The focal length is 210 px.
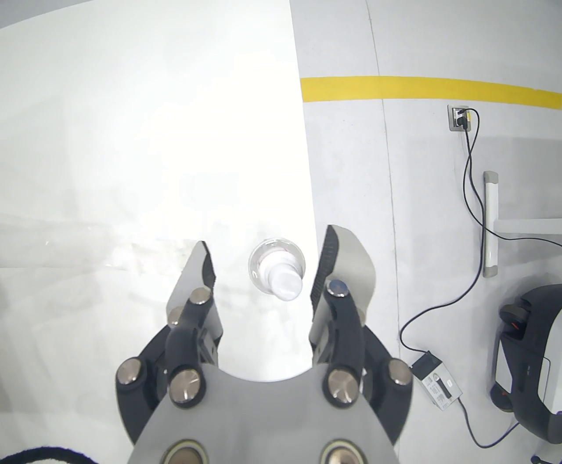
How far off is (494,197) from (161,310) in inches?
54.12

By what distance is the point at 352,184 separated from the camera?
858 mm

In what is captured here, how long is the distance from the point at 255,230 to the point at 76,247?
192 mm

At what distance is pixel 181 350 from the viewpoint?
0.067m

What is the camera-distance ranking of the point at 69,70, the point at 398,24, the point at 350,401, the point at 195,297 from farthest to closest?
the point at 398,24
the point at 69,70
the point at 195,297
the point at 350,401

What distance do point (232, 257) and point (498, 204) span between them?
137.6cm

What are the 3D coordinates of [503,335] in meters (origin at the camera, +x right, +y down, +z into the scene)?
(1.152, 0.498, 0.984)

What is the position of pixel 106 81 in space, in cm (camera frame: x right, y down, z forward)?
(-17.8, -16.3, 20.6)

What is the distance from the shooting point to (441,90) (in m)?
0.904

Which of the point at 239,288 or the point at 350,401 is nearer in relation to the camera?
the point at 350,401

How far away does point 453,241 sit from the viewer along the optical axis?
920mm

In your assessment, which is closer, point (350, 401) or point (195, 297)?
point (350, 401)

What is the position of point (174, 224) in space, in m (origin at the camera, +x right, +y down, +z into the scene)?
(-0.108, -0.011, 0.226)

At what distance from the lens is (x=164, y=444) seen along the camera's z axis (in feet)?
0.154

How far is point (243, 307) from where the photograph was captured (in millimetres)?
239

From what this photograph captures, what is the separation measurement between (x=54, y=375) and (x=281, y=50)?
17.84 inches

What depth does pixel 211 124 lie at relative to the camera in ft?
0.724

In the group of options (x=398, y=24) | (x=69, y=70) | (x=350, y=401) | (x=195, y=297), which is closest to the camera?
(x=350, y=401)

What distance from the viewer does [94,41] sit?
0.200m

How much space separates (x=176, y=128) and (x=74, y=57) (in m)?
0.139

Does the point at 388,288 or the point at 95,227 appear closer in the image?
the point at 95,227

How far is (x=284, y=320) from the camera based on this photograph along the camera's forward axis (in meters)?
0.244

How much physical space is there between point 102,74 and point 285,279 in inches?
11.26
